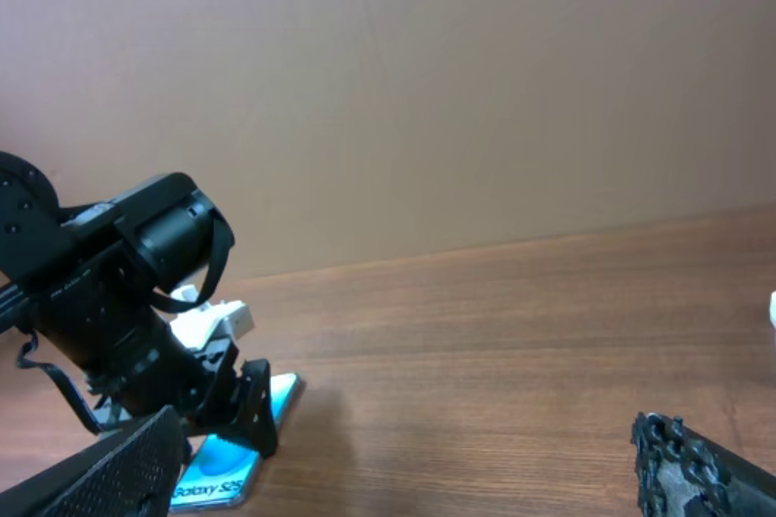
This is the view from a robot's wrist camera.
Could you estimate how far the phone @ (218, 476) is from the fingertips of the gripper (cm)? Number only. 32.8
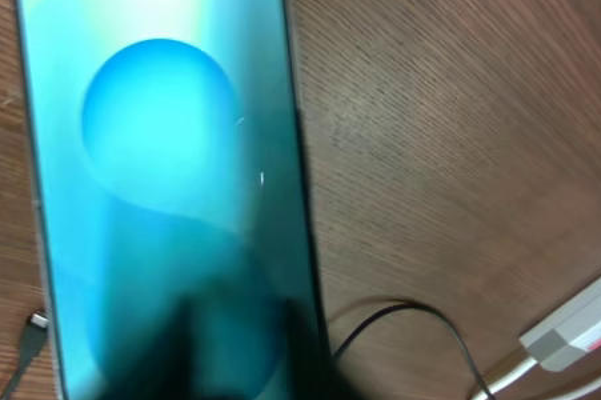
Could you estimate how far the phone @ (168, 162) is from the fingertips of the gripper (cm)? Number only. 3.9
